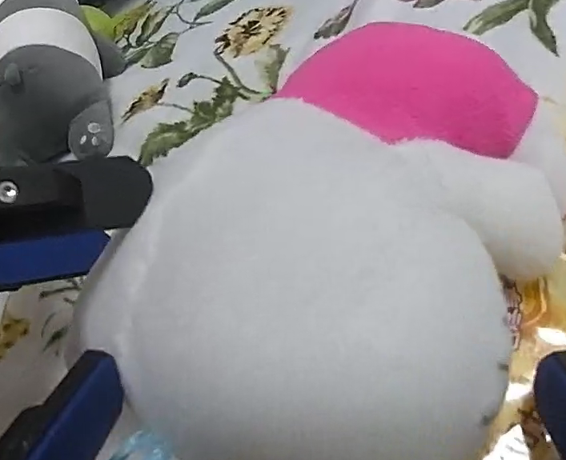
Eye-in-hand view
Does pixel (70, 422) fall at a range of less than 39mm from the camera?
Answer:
No.
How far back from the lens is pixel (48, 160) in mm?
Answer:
About 386mm.
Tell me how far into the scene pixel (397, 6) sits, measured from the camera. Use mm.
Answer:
About 318mm.
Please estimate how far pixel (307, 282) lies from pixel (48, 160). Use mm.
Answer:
About 363mm.
